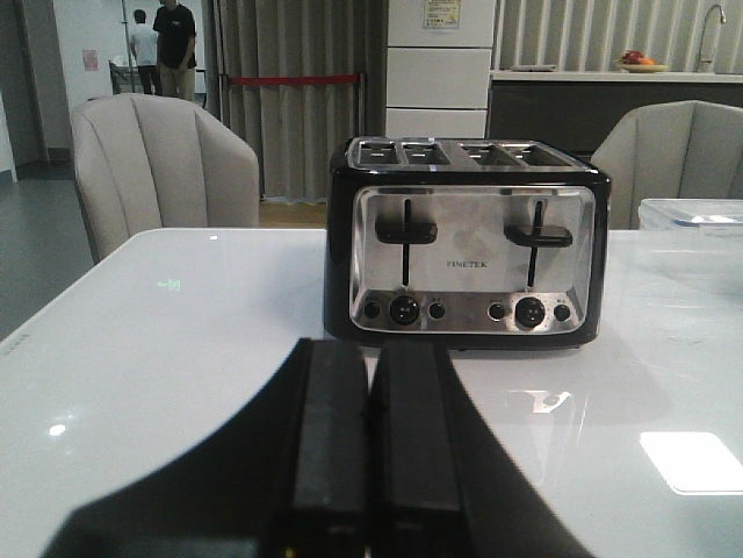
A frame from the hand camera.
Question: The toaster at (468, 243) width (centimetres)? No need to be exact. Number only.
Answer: 25

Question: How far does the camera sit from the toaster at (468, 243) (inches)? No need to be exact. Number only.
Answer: 20

